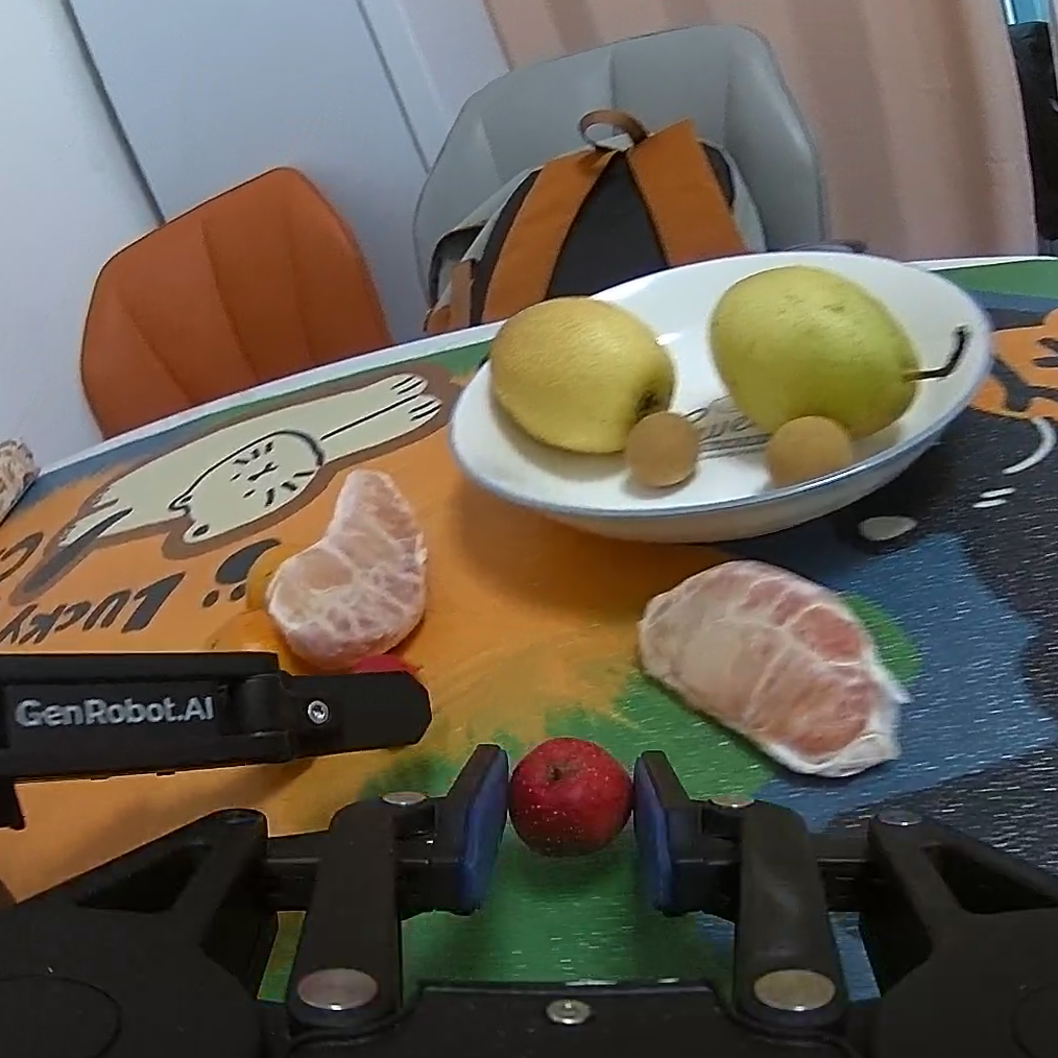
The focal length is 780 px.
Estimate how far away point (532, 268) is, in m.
0.69
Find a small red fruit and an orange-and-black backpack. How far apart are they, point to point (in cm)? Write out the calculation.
Small red fruit: pixel (572, 791), depth ≈ 12.7 cm
Orange-and-black backpack: pixel (600, 216), depth ≈ 67.9 cm
Offset across the image ≈ 37.7 cm
Depth offset = 67.9 - 12.7 = 55.2 cm
Straight-line distance = √(offset across the image² + depth offset²) = √(37.7² + 55.2²) = 66.8 cm
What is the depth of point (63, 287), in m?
0.95
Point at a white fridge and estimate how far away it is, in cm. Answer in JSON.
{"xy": [253, 32], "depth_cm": 87.7}
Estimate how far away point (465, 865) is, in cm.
9.5
